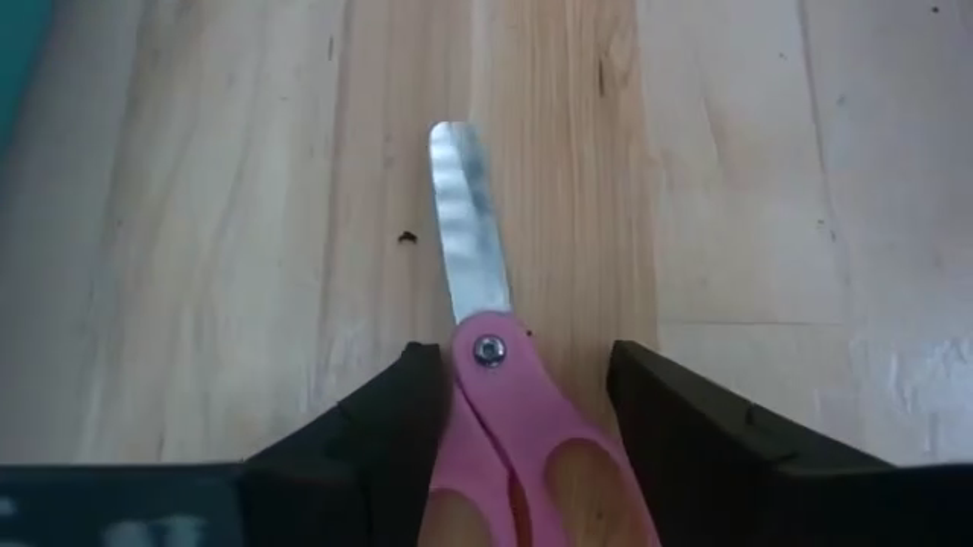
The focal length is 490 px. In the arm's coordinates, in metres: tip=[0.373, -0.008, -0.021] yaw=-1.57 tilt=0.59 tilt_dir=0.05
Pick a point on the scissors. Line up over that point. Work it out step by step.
Scissors: pixel (490, 373)
Spot straight below the gripper: (535, 363)
Error right in the image ~ -0.009 m
Error up in the image ~ -0.003 m
Image right, in the arm's axes = (cos(yaw), sin(yaw)) = (cos(-1.57), sin(-1.57)) = (0.001, -1.000)
Image up, in the arm's axes = (-sin(yaw), cos(yaw)) = (1.000, 0.001)
Move = error right * image right + error up * image up = -0.009 * (0.001, -1.000) + (-0.003) * (1.000, 0.001) = (-0.003, 0.009) m
Goal = tip + move = (0.373, -0.008) + (-0.003, 0.009) = (0.370, 0.001) m
Distance to move = sqrt((-0.003)**2 + 0.009**2) = 0.009 m
Already lined up (within 0.02 m)? 0.009 < 0.02, so yes
